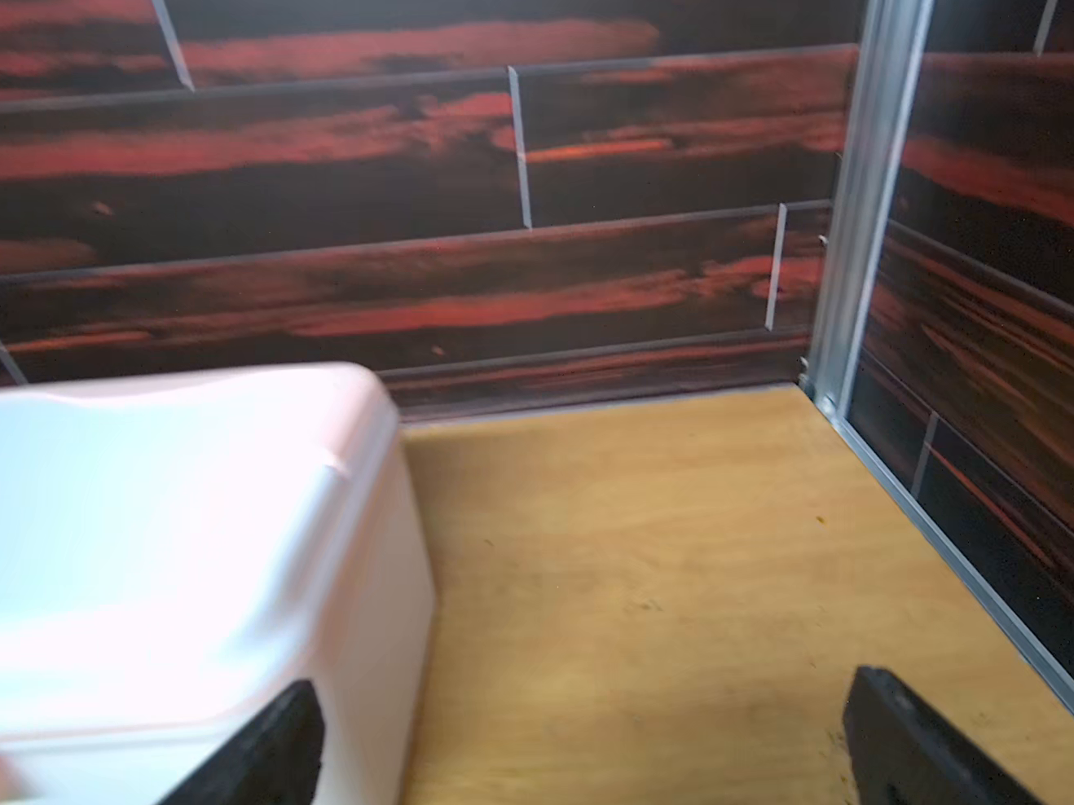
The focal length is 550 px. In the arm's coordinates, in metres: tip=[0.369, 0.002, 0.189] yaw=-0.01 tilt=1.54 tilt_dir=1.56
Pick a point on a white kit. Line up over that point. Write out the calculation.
White kit: pixel (81, 552)
Going straight down, the gripper lands: below the image
Offset right in the image: about -0.163 m
Offset up in the image: about 0.070 m
Image right, in the arm's axes = (cos(yaw), sin(yaw)) = (cos(-0.01), sin(-0.01)) = (1.000, -0.010)
Image up, in the arm's axes = (-sin(yaw), cos(yaw)) = (0.010, 1.000)
Move = offset right * image right + offset up * image up = -0.163 * (1.000, -0.010) + 0.070 * (0.010, 1.000) = (-0.162, 0.072) m
Goal = tip + move = (0.369, 0.002) + (-0.162, 0.072) = (0.207, 0.074) m
Distance to move = sqrt((-0.162)^2 + 0.072^2) = 0.177 m
Lined up already (within 0.02 m)? 0.177 >= 0.02, so no
